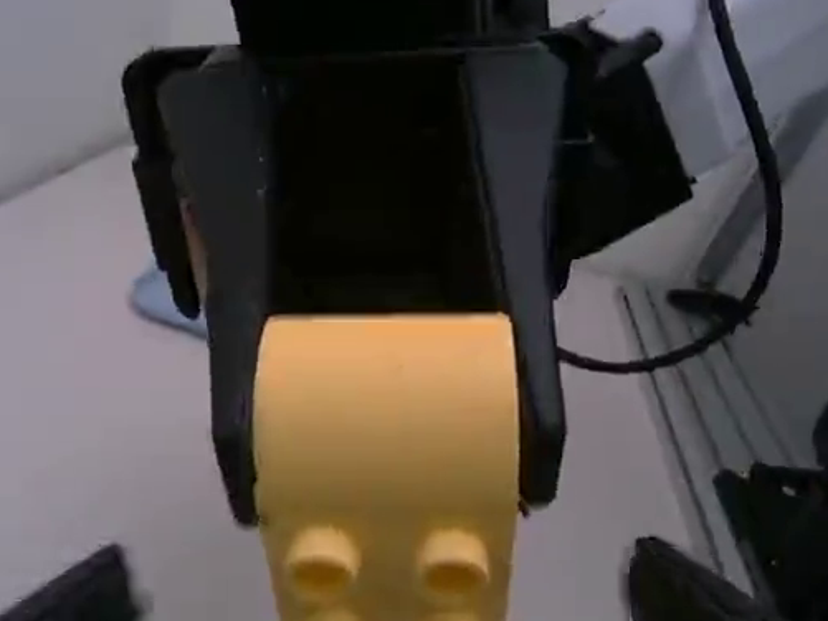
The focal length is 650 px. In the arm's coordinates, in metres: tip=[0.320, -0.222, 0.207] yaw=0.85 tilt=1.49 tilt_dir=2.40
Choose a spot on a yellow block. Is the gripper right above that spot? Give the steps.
Yellow block: at (387, 418)
Where the gripper would land: (382, 575)
Offset right in the image ≈ -0.008 m
Offset up in the image ≈ -0.007 m (measured in the arm's xy plane; from this camera angle, the point appears above the landing spot)
Image right, in the arm's axes = (cos(yaw), sin(yaw)) = (cos(0.85), sin(0.85)) = (0.660, 0.751)
Image up, in the arm's axes = (-sin(yaw), cos(yaw)) = (-0.751, 0.660)
Move = offset right · image right + offset up · image up = -0.008 · (0.660, 0.751) + (-0.007) · (-0.751, 0.660) = (0.000, -0.011) m
Target = tip + move = (0.320, -0.222) + (0.000, -0.011) = (0.320, -0.233) m
Length of the move = √(0.000² + (-0.011)²) = 0.011 m
Lined up (within 0.02 m)? 0.011 < 0.02, so yes
